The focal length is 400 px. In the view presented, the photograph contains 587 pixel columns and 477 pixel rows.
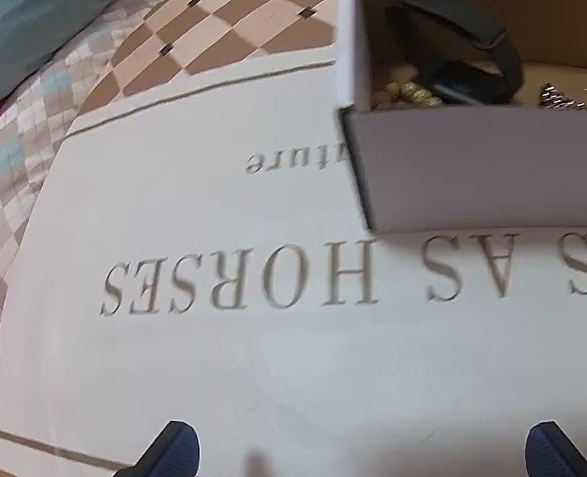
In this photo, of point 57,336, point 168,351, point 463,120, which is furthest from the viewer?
point 57,336

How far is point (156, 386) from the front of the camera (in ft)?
0.535

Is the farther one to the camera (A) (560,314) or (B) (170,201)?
(B) (170,201)

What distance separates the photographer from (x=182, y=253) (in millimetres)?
192

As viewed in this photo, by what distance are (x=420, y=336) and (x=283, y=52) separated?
0.205 meters

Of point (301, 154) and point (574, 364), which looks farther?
point (301, 154)

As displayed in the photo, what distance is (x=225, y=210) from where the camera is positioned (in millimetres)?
197

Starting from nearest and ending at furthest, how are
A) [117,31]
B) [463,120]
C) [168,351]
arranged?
[463,120]
[168,351]
[117,31]

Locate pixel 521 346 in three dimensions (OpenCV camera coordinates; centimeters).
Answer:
(8.4, 3.8, 12.7)

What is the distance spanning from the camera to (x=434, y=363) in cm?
13.5

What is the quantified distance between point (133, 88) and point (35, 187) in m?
0.112

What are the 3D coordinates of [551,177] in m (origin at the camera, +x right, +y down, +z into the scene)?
(0.087, -0.025, 0.117)

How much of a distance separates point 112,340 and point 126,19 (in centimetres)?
38.6

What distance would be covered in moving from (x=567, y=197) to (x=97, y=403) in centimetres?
22.7

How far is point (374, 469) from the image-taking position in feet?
0.402

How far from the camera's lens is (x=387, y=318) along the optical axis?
0.148 metres

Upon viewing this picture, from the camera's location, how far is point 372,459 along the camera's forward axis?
0.125m

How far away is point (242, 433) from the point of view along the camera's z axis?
0.468 feet

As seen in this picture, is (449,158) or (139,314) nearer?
(449,158)

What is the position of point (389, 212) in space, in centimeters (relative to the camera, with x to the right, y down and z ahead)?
(3.6, -1.1, 15.1)

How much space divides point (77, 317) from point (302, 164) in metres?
0.146

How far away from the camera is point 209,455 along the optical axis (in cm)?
14.2

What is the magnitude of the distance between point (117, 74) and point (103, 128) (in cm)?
7.5
